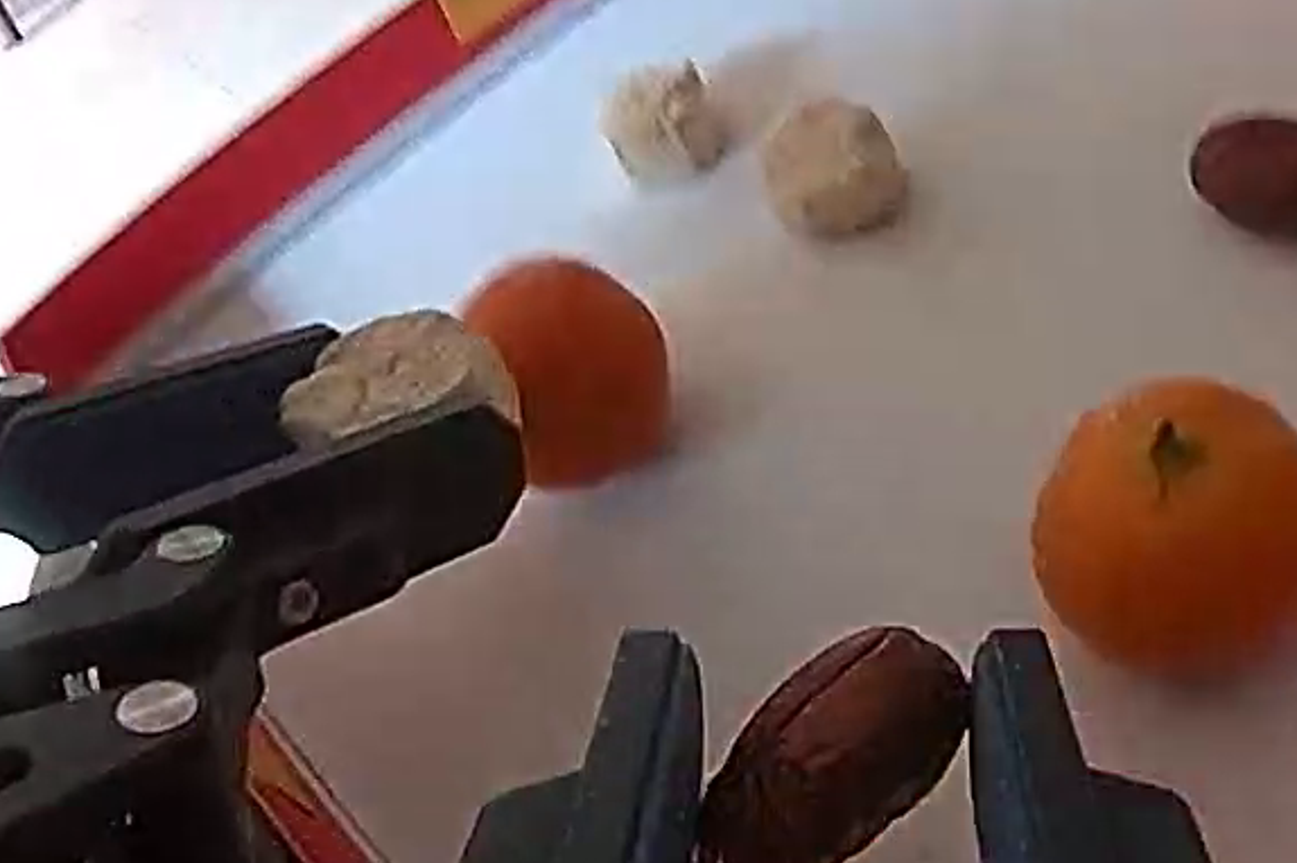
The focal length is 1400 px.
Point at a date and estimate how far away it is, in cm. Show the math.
Position in the image: (823, 773)
Endpoints: (755, 710), (876, 844)
Apparent span = √((876 - 755)² + (844 - 710)²) = 181 px
True span ≈ 1.5 cm
Depth = focal length · true span / apparent span = 1400 · 1.5 / 181 = 11.6 cm
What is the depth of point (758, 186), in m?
0.25
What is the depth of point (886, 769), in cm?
11.1
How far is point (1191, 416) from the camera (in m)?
0.15
